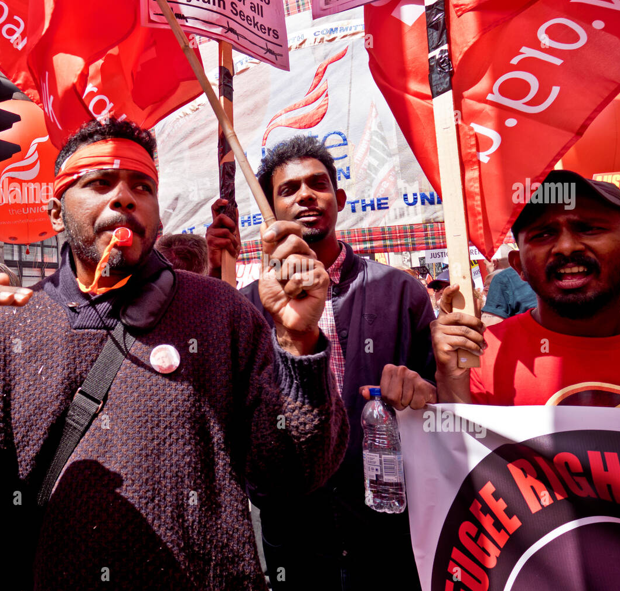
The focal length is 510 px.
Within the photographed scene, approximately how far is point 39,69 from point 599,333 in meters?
3.18

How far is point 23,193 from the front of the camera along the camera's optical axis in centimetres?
604

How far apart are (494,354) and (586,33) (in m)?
1.38

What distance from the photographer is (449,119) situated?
1.93 meters

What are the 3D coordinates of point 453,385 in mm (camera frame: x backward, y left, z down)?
(-1872, -518, 327)

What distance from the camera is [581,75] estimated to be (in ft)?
7.10

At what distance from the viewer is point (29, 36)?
2.78 metres

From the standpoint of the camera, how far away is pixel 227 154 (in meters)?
2.71

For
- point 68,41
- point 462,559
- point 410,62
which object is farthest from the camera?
point 68,41

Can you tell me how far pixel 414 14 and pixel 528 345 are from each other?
1.56 m

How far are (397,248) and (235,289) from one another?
4.71 m

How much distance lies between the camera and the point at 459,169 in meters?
1.90

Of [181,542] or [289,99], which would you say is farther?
[289,99]

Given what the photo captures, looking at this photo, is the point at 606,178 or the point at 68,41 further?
the point at 606,178

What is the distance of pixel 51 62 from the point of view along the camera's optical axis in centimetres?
284

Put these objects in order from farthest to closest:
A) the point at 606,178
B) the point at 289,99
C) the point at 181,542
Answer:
1. the point at 606,178
2. the point at 289,99
3. the point at 181,542

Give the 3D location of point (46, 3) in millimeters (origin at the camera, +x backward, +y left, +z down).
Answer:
(-2766, 1475, -1629)

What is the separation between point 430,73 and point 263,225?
1.01 metres

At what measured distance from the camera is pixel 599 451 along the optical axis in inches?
68.3

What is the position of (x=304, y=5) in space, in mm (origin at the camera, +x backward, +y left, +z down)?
(-5765, 70, -3278)

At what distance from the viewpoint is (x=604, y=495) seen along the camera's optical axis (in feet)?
5.64

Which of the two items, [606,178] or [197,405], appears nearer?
[197,405]

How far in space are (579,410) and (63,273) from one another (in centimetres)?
178
